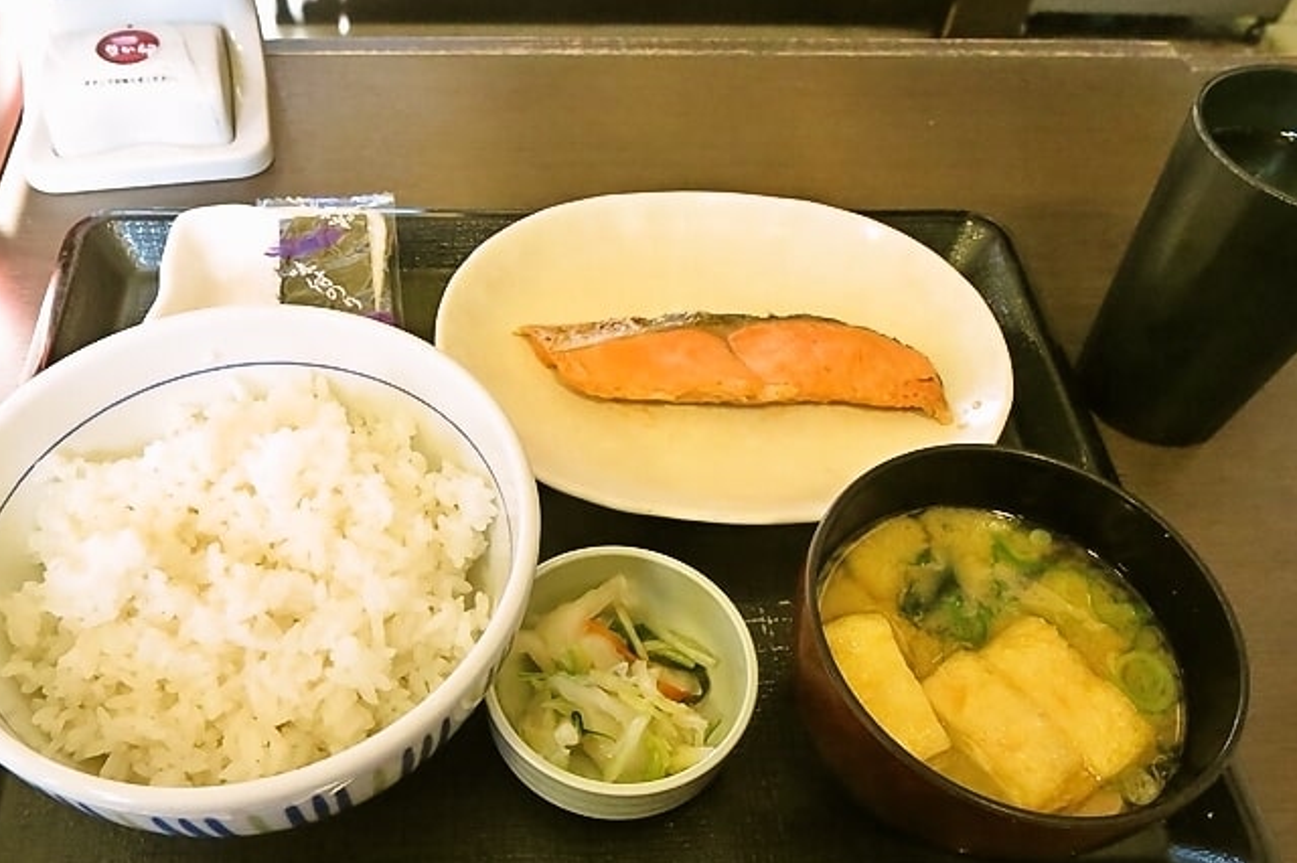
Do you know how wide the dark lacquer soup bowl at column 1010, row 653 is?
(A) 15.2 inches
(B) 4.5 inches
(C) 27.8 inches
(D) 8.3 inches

(B) 4.5 inches

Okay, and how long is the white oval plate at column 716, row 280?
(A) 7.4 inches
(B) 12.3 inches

(A) 7.4 inches

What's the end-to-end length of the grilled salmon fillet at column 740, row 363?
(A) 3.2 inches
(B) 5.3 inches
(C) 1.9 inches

(B) 5.3 inches

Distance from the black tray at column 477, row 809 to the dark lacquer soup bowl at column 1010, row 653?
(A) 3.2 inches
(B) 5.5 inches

(B) 5.5 inches

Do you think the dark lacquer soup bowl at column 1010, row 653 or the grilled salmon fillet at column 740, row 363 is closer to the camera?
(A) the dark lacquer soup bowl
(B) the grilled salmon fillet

(A) the dark lacquer soup bowl

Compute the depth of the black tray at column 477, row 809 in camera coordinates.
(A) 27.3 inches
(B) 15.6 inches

(B) 15.6 inches

